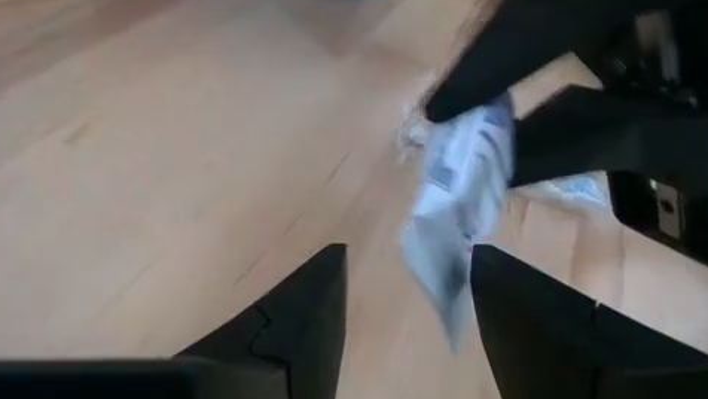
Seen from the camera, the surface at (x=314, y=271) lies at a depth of 9.1 centimeters.
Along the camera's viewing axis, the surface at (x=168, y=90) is 18.4 centimeters out.
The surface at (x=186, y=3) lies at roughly 20.7 centimeters from the camera.
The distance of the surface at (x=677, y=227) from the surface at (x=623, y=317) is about 13.7 centimeters.
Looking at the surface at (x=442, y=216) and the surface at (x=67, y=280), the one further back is the surface at (x=67, y=280).
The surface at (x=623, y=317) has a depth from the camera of 6.9 centimeters.
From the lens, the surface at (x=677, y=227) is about 17.7 centimeters away.
